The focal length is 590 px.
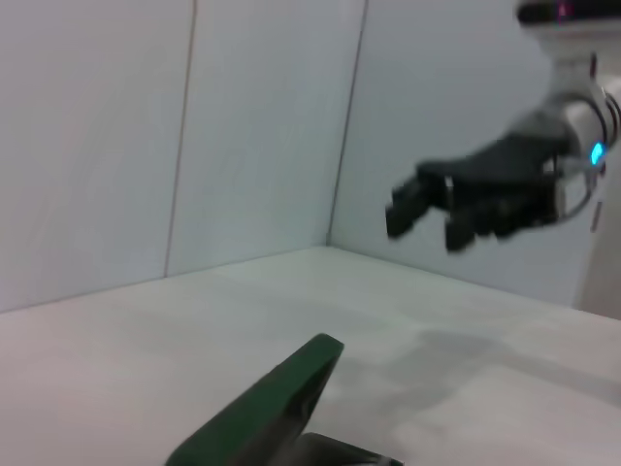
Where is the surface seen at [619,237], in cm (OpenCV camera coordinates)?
(42.9, 0.2, 81.2)

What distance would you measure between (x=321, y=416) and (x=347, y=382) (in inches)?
2.59

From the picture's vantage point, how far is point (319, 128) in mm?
902

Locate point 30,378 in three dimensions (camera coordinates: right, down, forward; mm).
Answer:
(-186, 97, 406)

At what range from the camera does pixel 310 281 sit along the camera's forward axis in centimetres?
76.0

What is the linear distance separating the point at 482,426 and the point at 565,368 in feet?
0.65

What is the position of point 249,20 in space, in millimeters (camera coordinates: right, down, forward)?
(-64, -253, 697)

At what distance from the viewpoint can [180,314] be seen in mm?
569

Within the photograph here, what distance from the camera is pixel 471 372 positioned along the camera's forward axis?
0.54m

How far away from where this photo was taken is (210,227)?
71.6 cm

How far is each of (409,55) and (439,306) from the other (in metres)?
0.41

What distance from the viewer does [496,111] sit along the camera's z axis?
2.819 feet

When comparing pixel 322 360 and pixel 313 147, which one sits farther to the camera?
pixel 313 147

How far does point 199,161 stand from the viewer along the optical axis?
2.205ft

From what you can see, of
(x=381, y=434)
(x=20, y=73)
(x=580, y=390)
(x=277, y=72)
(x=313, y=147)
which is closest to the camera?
(x=381, y=434)

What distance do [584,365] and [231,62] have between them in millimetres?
502

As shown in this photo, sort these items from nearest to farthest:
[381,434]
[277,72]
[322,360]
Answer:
[322,360], [381,434], [277,72]

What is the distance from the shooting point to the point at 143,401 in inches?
15.63

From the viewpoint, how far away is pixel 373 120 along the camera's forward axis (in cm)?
95.7

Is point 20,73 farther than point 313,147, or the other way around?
point 313,147

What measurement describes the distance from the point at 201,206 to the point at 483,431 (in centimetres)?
40.4

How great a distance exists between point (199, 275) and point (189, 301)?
9.5 centimetres

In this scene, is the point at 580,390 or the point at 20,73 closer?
the point at 20,73
